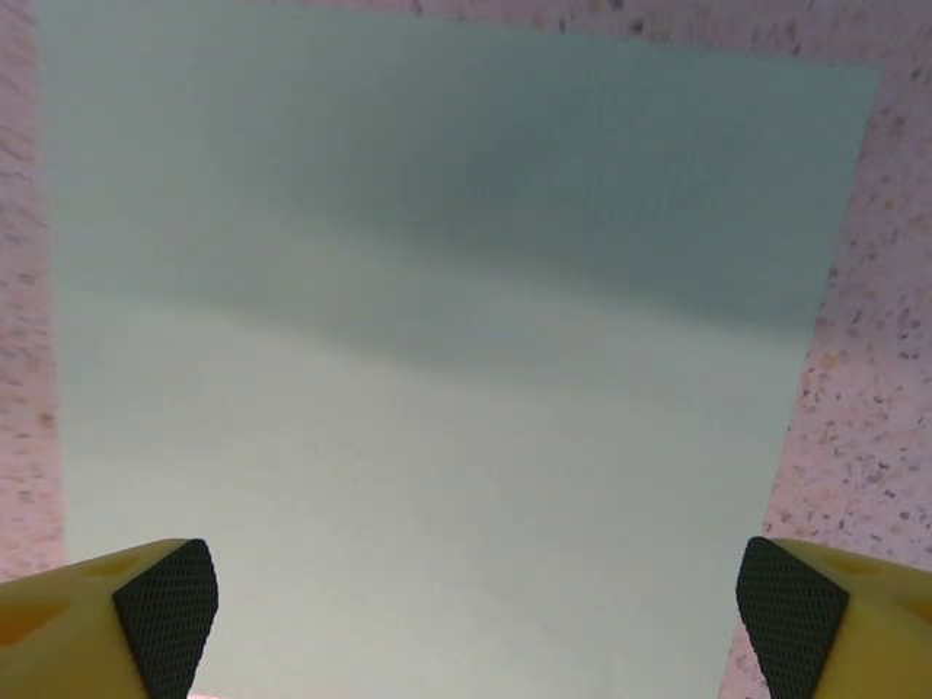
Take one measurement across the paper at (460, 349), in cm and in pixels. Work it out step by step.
Physical size ≈ 18.9 cm
Edge pixels: (57, 349), (806, 349)
Apparent size = 806 − 57 = 749 px
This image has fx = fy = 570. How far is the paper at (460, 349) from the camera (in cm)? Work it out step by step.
Depth = focal length × physical size / apparent size = 570 × 18.9 / 749 = 14.4 cm
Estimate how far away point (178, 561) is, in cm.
8.3
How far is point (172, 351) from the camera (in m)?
0.145
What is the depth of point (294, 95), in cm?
12.9
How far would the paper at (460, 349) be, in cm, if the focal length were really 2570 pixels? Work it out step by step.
Depth = focal length × physical size / apparent size = 2570 × 18.9 / 749 = 64.9 cm
